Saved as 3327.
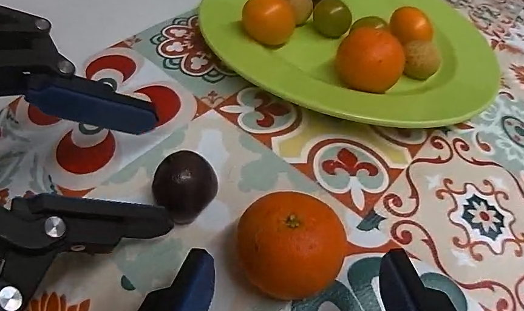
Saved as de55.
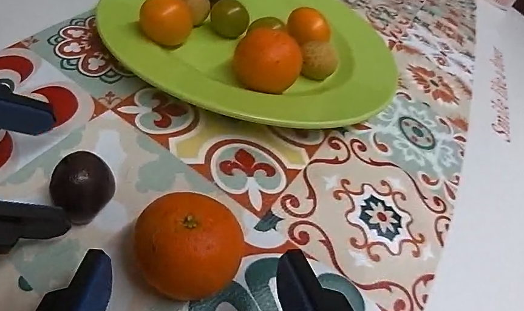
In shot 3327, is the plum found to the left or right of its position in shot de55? Right.
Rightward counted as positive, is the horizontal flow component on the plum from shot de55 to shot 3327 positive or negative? Positive.
